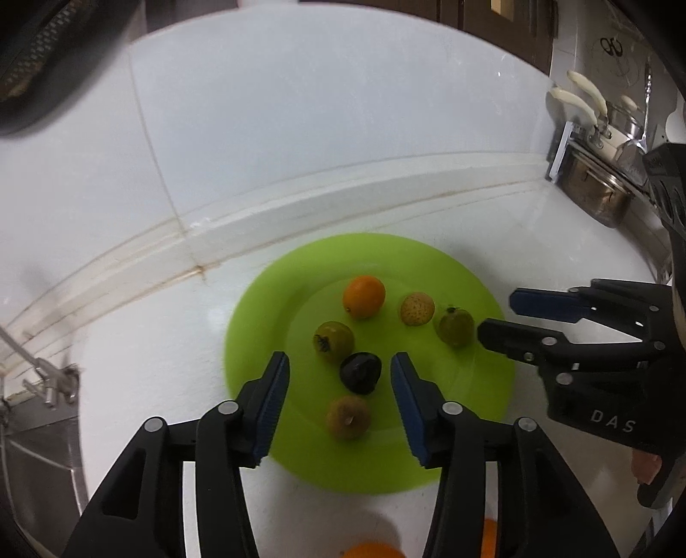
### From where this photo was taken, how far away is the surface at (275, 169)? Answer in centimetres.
Roughly 23.0 centimetres.

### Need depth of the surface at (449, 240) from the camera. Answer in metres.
The camera is 0.274 metres from the surface at (449, 240).

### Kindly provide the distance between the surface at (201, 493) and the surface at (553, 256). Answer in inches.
I get 15.6 inches.

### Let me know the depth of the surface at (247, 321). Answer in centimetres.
Maybe 18.8 centimetres.

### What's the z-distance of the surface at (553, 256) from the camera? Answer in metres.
Roughly 0.262 metres.

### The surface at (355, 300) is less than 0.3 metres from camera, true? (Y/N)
Y

